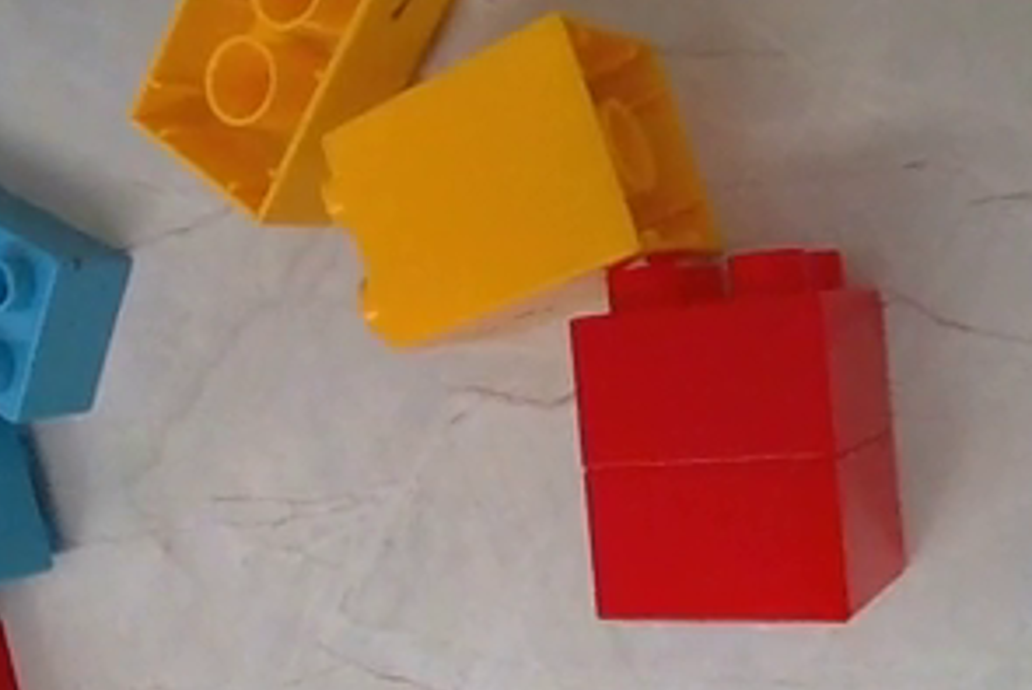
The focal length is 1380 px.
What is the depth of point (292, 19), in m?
0.203
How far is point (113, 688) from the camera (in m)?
0.265
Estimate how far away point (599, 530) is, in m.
0.172
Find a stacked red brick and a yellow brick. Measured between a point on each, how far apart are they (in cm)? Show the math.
Stacked red brick: pixel (739, 443), depth ≈ 16.2 cm
Yellow brick: pixel (505, 173), depth ≈ 17.4 cm
Gap across the image ≈ 4.3 cm
Depth gap = 17.4 - 16.2 = 1.2 cm
Straight-line distance = √(gap across the image² + depth gap²) = √(4.3² + 1.2²) = 4.5 cm
